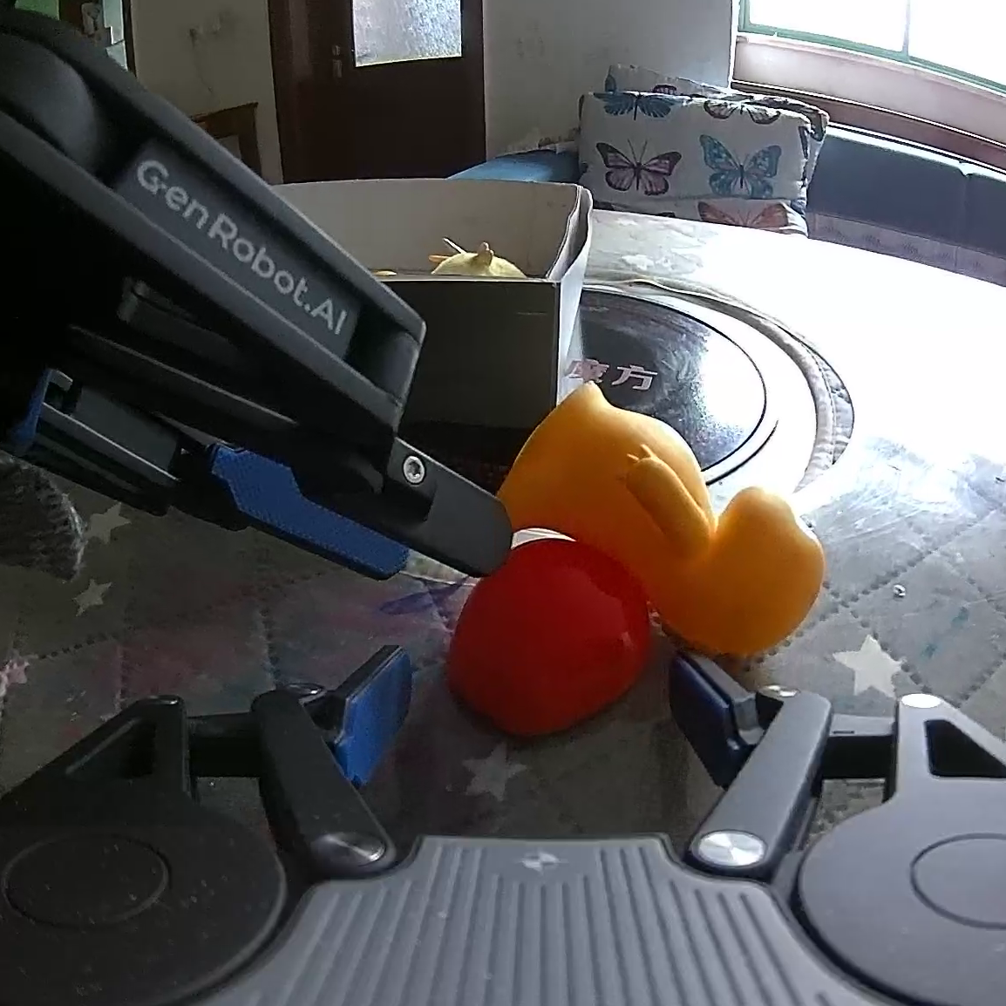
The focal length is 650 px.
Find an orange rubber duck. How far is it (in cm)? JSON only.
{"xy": [678, 536], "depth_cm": 16.0}
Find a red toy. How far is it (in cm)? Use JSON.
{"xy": [551, 643], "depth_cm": 15.3}
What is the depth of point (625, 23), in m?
1.52
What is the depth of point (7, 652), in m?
0.17
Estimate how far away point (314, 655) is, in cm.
18.0
